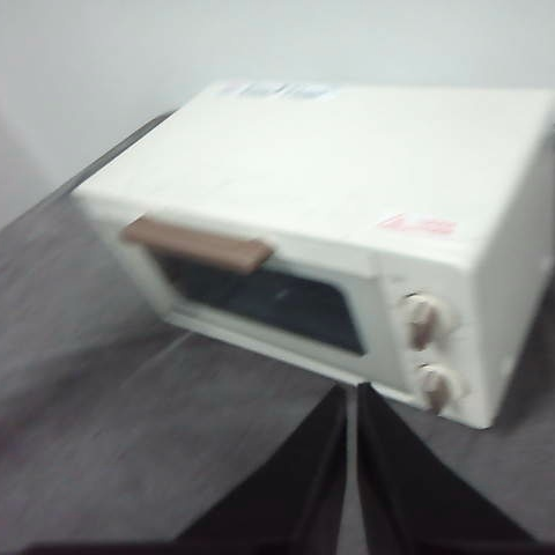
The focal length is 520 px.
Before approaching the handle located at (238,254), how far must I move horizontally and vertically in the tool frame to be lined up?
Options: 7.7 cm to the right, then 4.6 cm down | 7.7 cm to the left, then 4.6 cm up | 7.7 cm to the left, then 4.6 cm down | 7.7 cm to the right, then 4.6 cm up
7.7 cm to the left, then 4.6 cm down
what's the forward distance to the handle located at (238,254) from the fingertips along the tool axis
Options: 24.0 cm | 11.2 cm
24.0 cm
